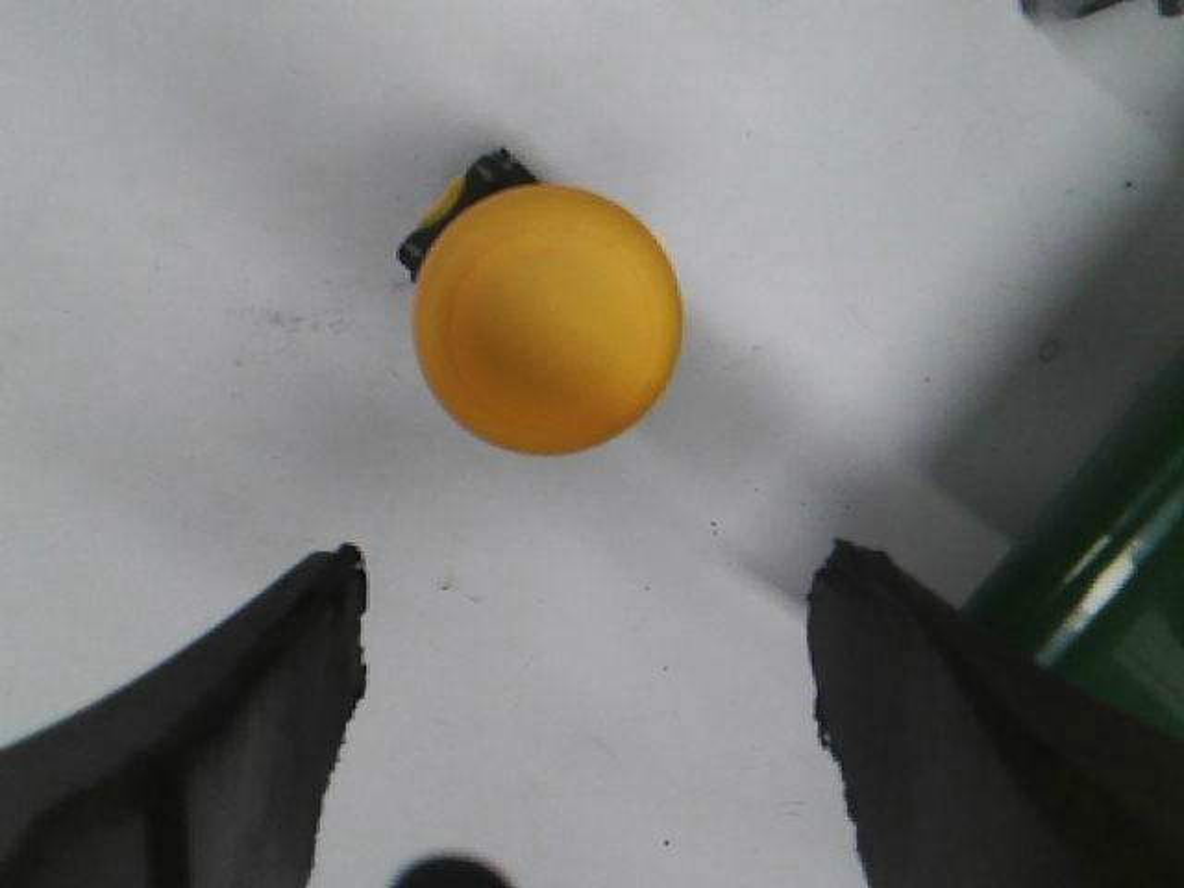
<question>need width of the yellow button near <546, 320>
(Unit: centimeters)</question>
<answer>Probably around 3.8 cm.</answer>
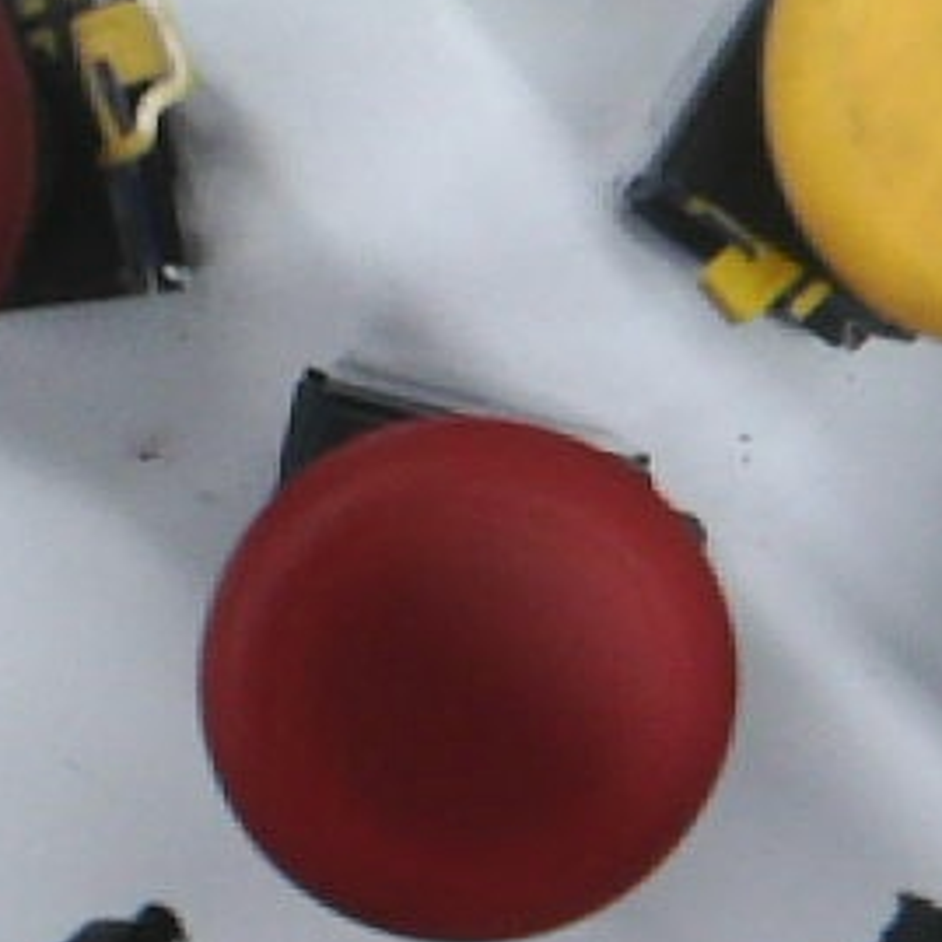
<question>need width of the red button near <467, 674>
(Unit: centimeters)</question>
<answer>Probably around 3.8 cm.</answer>
